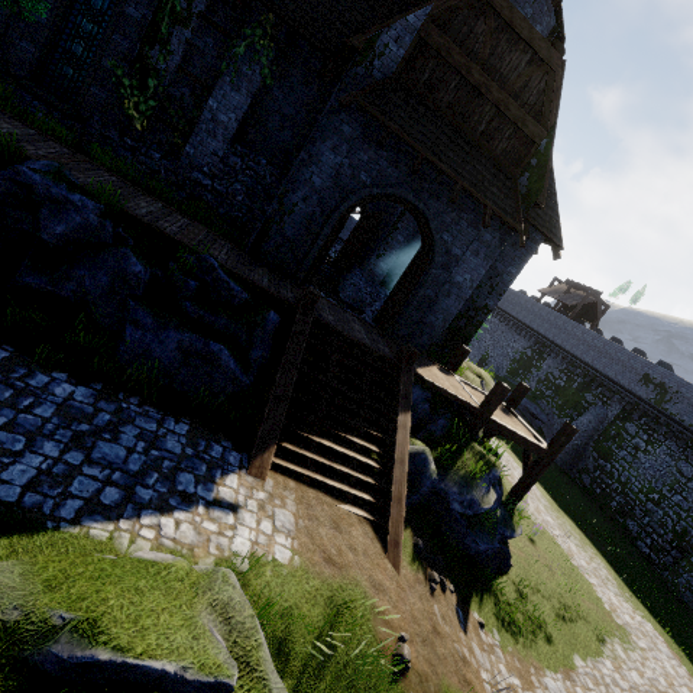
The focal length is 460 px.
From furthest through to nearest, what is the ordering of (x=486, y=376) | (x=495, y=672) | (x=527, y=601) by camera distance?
1. (x=486, y=376)
2. (x=527, y=601)
3. (x=495, y=672)

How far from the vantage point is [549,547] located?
18.0 metres

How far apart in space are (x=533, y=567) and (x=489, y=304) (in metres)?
9.84

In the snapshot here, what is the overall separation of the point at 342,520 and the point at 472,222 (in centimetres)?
949

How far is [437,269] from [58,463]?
10948 millimetres

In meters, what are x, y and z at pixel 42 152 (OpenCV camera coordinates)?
(-6.21, -3.98, 10.36)

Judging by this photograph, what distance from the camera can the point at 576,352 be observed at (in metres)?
39.2

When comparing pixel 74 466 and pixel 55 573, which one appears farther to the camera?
pixel 74 466

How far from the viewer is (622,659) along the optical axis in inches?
525

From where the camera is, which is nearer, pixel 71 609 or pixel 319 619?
pixel 71 609

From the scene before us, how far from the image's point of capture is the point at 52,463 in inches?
237

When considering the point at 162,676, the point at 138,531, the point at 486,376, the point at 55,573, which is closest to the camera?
the point at 162,676

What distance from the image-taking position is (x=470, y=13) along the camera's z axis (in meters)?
11.9

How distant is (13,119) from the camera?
11505 mm

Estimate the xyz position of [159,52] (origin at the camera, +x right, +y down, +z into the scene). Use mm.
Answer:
(-5060, -8069, 13676)

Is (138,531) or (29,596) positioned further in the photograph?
(138,531)

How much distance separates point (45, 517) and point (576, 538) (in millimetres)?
22673

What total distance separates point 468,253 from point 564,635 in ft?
38.4

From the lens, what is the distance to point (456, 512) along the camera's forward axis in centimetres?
1165

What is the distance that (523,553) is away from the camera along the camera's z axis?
16.1m

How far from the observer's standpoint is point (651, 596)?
1987 cm

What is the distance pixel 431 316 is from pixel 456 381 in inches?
89.7

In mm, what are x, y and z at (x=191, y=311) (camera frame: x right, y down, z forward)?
(-2903, -640, 9172)
